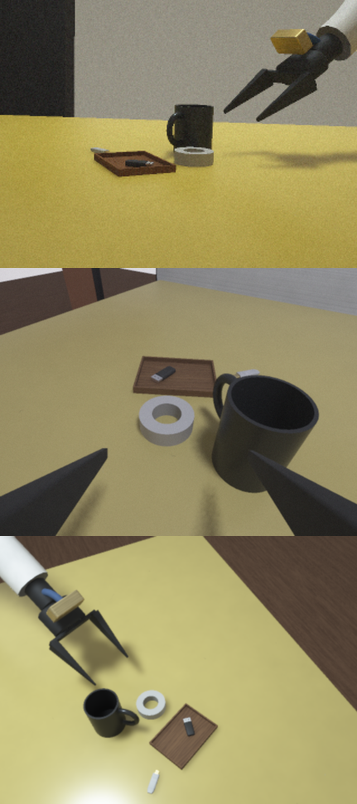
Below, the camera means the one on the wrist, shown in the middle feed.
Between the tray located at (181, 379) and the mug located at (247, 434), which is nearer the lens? the mug
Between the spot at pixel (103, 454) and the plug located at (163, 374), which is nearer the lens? the spot at pixel (103, 454)
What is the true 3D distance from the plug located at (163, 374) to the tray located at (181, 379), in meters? 0.026m
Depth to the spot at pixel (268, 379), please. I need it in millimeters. 187mm
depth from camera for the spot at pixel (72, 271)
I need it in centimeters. 134.6cm
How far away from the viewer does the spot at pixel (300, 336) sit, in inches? 18.0in
